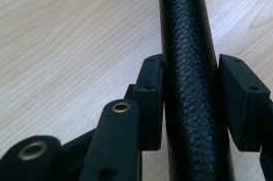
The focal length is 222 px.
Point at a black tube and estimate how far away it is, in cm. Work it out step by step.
Location: (185, 39)
Edge pixels: (164, 62), (215, 58)
Size in pixels = √((215 - 164)² + (62 - 58)²) = 51 px
Real size ≈ 2.3 cm
Depth = focal length × real size / size in pixels = 222 × 2.3 / 51 = 10.0 cm
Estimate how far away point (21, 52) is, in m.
0.208
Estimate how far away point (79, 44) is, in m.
0.205
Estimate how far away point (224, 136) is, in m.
0.083
